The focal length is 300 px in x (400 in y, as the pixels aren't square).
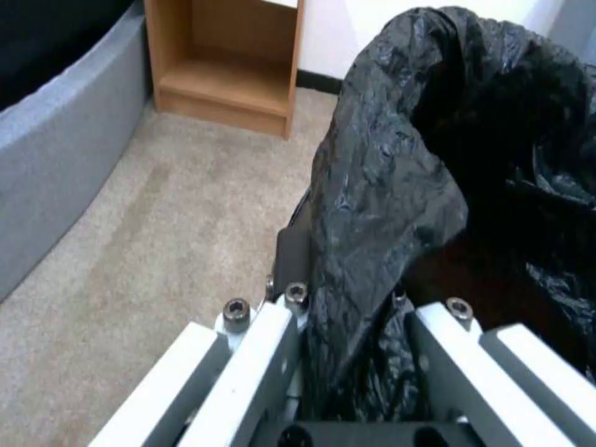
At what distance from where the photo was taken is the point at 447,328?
0.082 metres

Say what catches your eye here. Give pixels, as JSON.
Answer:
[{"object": "glossy black bin bag", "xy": [398, 187]}]

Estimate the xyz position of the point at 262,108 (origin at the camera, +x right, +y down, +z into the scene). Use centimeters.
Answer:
(-10.3, -24.8, 87.7)

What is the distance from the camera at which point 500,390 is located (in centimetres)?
6.6

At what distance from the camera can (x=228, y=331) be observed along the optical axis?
0.096 m

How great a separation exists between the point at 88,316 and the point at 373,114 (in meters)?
0.547

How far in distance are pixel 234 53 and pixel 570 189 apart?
1.067 meters

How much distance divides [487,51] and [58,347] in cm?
58.3

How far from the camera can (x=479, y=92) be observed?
0.151 meters

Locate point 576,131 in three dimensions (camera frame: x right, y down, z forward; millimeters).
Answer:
(145, -36, 159)

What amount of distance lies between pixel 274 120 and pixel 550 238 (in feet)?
2.563

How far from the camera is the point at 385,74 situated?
0.122m

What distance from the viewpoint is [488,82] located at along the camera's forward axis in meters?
0.148

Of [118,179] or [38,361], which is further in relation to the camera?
[118,179]

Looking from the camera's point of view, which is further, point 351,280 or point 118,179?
point 118,179

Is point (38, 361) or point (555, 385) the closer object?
point (555, 385)

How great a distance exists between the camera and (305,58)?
112.4cm

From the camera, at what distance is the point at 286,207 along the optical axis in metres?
0.735
